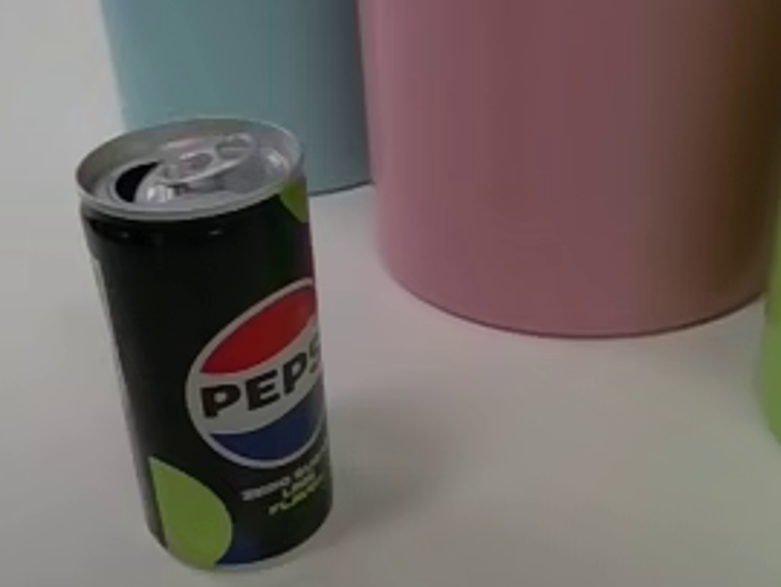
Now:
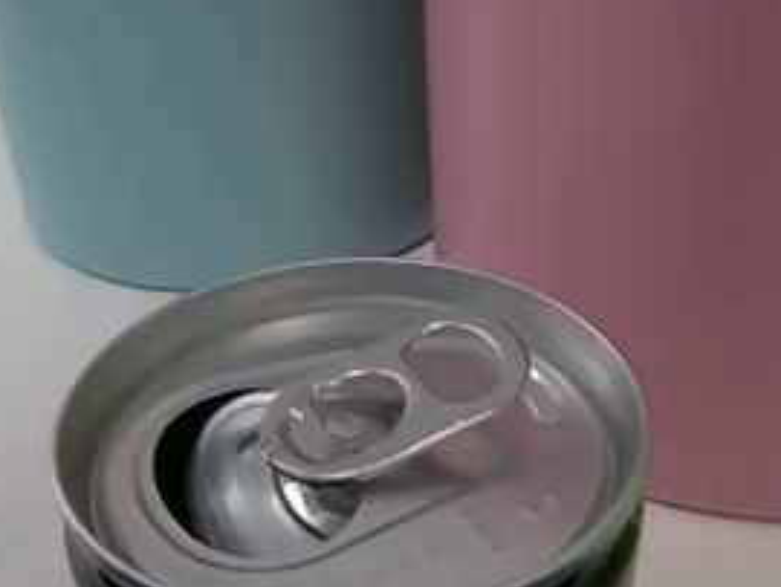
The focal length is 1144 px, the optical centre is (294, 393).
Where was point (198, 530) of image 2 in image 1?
[125, 198]
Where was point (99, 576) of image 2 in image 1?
[85, 207]
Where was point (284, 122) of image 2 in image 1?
[288, 87]
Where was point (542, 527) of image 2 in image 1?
[242, 197]
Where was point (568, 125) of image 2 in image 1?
[410, 85]
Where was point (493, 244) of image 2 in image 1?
[384, 159]
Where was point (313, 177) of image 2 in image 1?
[307, 125]
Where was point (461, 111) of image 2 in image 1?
[366, 77]
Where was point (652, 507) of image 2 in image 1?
[470, 326]
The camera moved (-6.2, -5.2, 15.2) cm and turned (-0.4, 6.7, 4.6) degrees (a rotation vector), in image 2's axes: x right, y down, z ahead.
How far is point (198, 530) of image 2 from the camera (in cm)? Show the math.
Same point in image 1: (125, 198)
Lens distortion: small
With the camera's turn undone = (125, 198) rotated by (0.4, -6.7, -4.6) degrees = (-31, 205)
Disparity in y = 205 - 530 = -325 px
Pixels from centre = 205 - 393 = -188 px
Depth = (focal length * move down - pixels from centre * move ahead) / disparity = (1144 * (-5.2) - (-188) * 15.2) / (-325) = (-5948.8 - (-2857.6)) / (-325) = -3091.2 / (-325) = 9.5 cm
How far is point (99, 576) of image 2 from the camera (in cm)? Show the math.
Same point in image 1: (85, 207)
Lens distortion: small
With the camera's turn undone = (85, 207) rotated by (0.4, -6.7, -4.6) degrees = (-72, 217)
Disparity in y = 217 - 576 = -359 px
Pixels from centre = 217 - 393 = -176 px
Depth = (focal length * move down - pixels from centre * move ahead) / disparity = (1144 * (-5.2) - (-176) * 15.2) / (-359) = (-5948.8 - (-2675.2)) / (-359) = -3273.6 / (-359) = 9.1 cm
